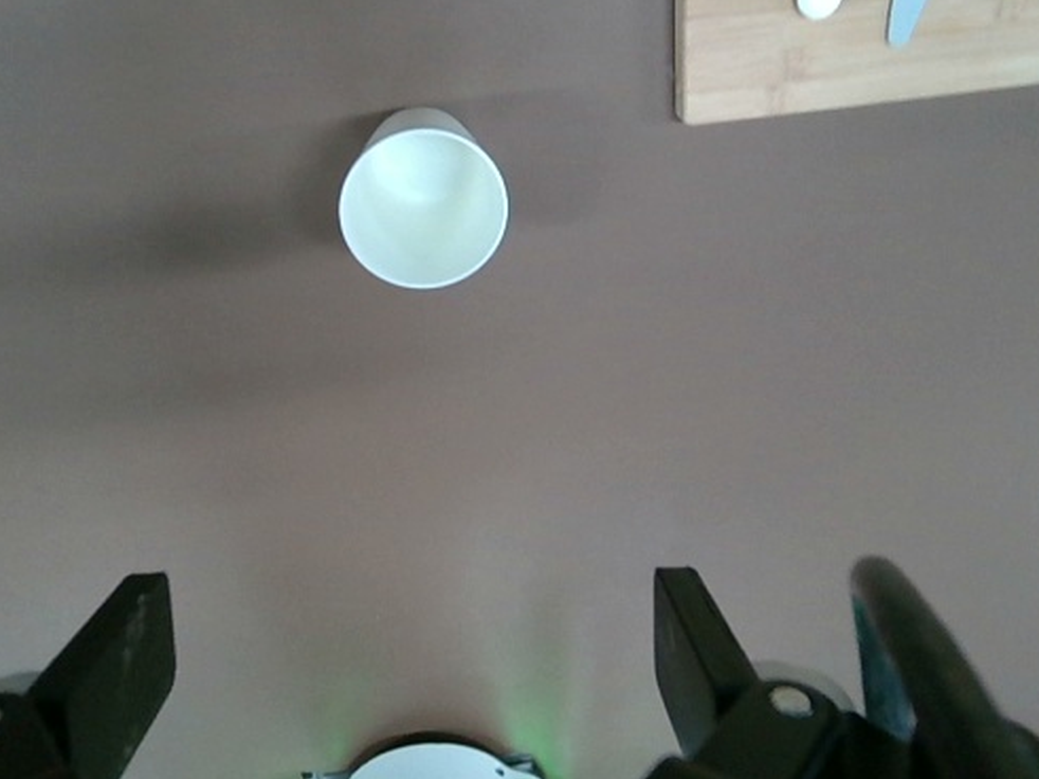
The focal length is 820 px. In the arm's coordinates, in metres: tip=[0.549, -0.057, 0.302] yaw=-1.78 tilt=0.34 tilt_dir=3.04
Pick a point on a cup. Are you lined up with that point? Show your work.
Cup: at (426, 195)
Going straight down, the gripper lands at: (416, 149)
Offset right in the image ≈ 0.005 m
Offset up in the image ≈ -0.024 m
Image right, in the arm's axes = (cos(yaw), sin(yaw)) = (cos(-1.78), sin(-1.78)) = (-0.208, -0.978)
Image up, in the arm's axes = (-sin(yaw), cos(yaw)) = (0.978, -0.208)
Move = offset right × image right + offset up × image up = 0.005 × (-0.208, -0.978) + (-0.024) × (0.978, -0.208) = (-0.025, 0.000) m
New position = tip + move = (0.549, -0.057) + (-0.025, 0.000) = (0.524, -0.057) m
Distance to move = √((-0.025)² + 0.000²) = 0.025 m
Lined up (within 0.02 m)? 0.025 ≥ 0.02, so no
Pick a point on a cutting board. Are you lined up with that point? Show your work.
Cutting board: at (1033, 3)
Going straight down, the gripper lands at: (416, 149)
Offset right in the image ≈ 0.316 m
Offset up in the image ≈ 0.070 m
Image right, in the arm's axes = (cos(yaw), sin(yaw)) = (cos(-1.78), sin(-1.78)) = (-0.208, -0.978)
Image up, in the arm's axes = (-sin(yaw), cos(yaw)) = (0.978, -0.208)
Move = offset right × image right + offset up × image up = 0.316 × (-0.208, -0.978) + 0.070 × (0.978, -0.208) = (0.003, -0.324) m
New position = tip + move = (0.549, -0.057) + (0.003, -0.324) = (0.552, -0.381) m
Distance to move = √(0.003² + (-0.324)²) = 0.324 m
Lined up (within 0.02 m)? 0.324 ≥ 0.02, so no
